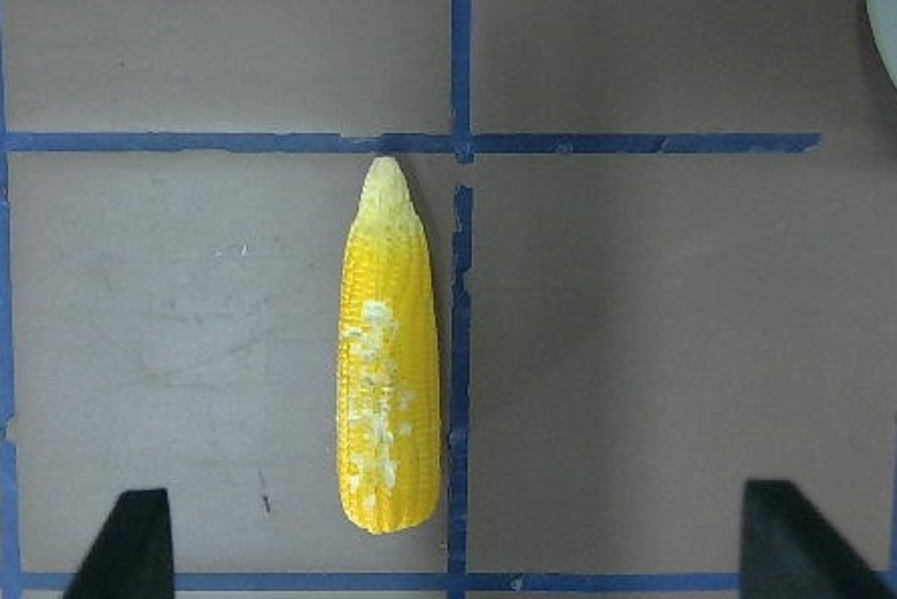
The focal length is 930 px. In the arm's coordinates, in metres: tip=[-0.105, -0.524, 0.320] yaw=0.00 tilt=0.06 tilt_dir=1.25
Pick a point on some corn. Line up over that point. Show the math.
Corn: at (386, 370)
Going straight down, the gripper lands at: (396, 253)
Error right in the picture ≈ -0.007 m
Error up in the picture ≈ -0.054 m
Picture right, in the arm's axes = (cos(yaw), sin(yaw)) = (cos(0.00), sin(0.00)) = (1.000, 0.000)
Picture up, in the arm's axes = (-sin(yaw), cos(yaw)) = (0.000, 1.000)
Move = error right × picture right + error up × picture up = -0.007 × (1.000, 0.000) + (-0.054) × (0.000, 1.000) = (-0.007, -0.054) m
Goal = tip + move = (-0.105, -0.524) + (-0.007, -0.054) = (-0.112, -0.578) m
Length of the move = √((-0.007)² + (-0.054)²) = 0.054 m
Lined up to begin with (within 0.02 m)? 0.054 ≥ 0.02, so no
